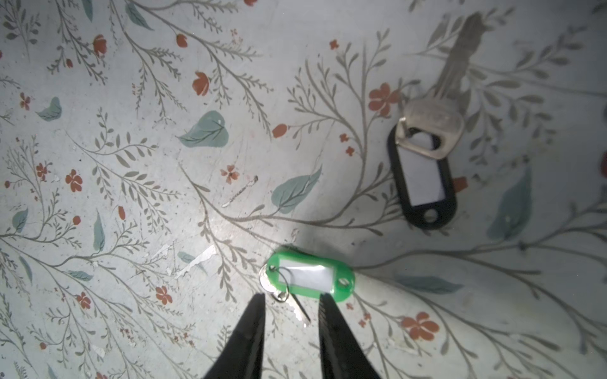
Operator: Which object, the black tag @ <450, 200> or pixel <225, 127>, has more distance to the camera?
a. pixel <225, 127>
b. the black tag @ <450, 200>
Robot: a. pixel <225, 127>
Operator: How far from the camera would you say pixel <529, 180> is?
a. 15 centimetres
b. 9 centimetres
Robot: b. 9 centimetres
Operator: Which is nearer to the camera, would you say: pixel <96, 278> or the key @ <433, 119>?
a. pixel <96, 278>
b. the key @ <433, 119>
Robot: b. the key @ <433, 119>
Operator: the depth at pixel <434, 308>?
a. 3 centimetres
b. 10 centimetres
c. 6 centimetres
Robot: b. 10 centimetres
